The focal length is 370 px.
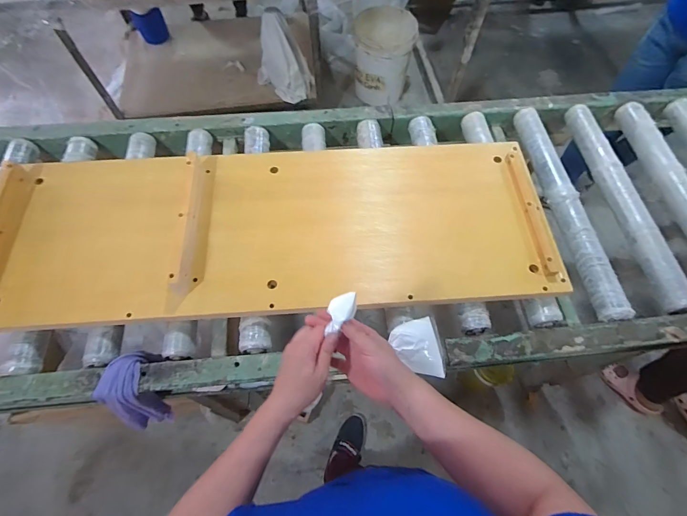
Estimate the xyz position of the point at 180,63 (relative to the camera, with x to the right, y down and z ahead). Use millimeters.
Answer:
(-905, -1077, 2047)

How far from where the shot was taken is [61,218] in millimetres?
801

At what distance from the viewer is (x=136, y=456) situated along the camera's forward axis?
1.23m

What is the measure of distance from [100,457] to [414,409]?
127.9 centimetres

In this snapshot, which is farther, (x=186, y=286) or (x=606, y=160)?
(x=606, y=160)

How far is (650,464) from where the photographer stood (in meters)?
1.27

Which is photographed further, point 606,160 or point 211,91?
point 211,91

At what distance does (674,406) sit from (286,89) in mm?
2055

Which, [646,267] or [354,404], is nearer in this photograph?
[646,267]

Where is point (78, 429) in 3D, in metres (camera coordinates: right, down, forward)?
(-0.902, 0.585, 1.257)

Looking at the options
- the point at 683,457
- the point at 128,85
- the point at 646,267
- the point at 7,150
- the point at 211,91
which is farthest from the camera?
the point at 211,91

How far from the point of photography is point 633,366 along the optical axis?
4.411 ft

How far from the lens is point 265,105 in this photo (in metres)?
1.92

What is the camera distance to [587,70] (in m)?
2.23

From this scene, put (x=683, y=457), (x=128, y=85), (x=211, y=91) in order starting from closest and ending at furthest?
(x=683, y=457)
(x=128, y=85)
(x=211, y=91)

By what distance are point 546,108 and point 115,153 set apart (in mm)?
1206

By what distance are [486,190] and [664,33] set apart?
99.5 centimetres

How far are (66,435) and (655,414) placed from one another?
6.712 ft

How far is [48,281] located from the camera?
0.73 m

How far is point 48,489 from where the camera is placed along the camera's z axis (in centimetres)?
118.3

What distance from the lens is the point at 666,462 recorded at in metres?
1.28

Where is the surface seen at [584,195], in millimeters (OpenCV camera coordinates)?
(1100, -287, 1685)

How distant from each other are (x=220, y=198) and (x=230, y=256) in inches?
5.63
